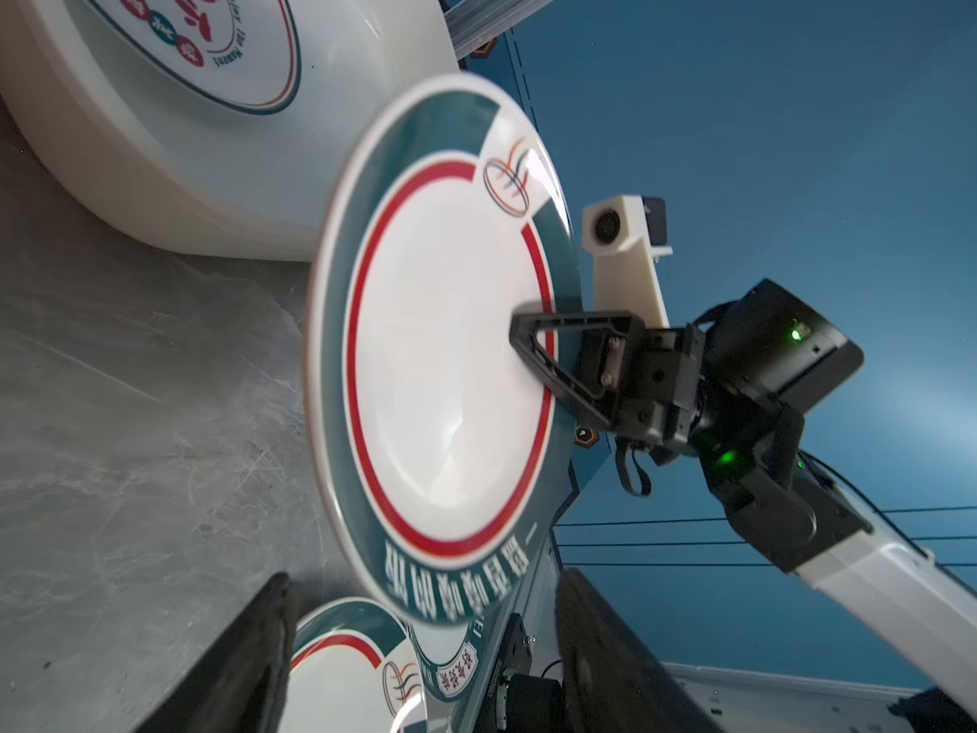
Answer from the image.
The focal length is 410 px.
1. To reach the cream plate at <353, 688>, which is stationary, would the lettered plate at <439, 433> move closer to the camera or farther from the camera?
farther
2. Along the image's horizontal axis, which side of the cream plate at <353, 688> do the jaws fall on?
right
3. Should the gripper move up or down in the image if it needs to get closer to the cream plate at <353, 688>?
down
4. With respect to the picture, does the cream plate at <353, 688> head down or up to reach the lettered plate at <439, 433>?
up
